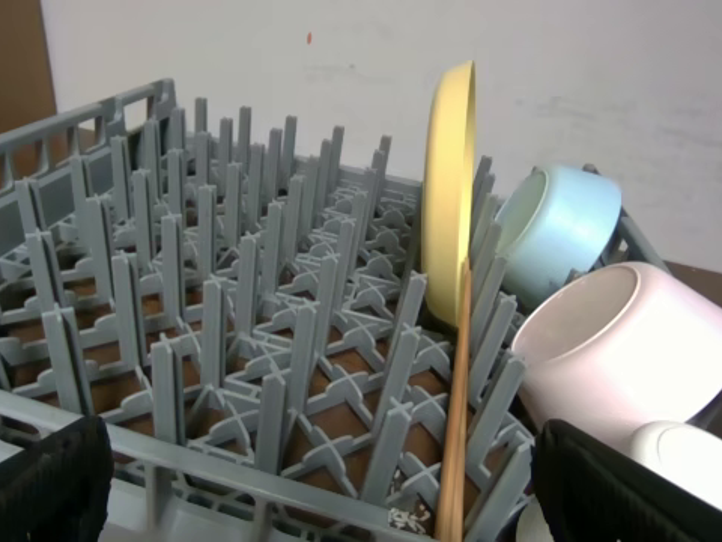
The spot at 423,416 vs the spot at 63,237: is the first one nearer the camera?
yes
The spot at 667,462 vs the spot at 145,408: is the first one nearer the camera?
yes
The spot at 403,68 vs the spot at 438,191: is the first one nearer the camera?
no
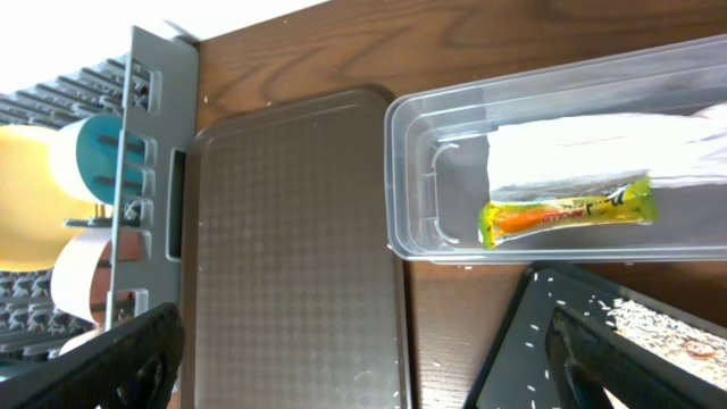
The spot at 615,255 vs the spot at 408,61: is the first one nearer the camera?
yes
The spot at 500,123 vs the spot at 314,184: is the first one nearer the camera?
yes
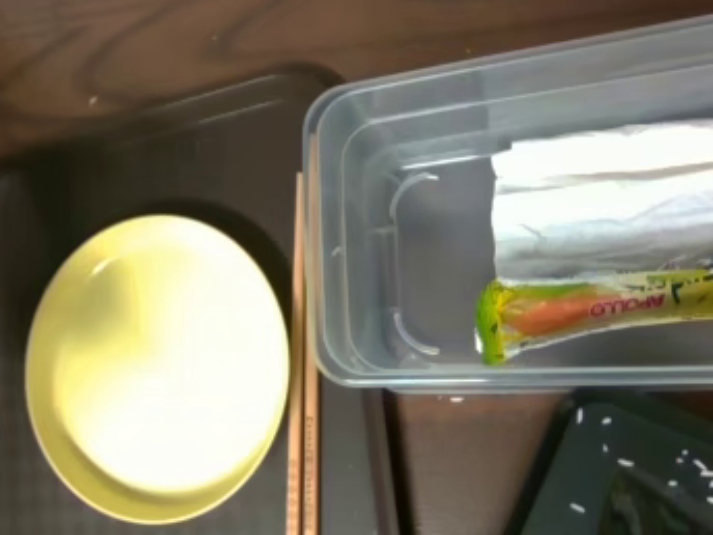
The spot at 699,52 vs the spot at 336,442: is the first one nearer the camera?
yes
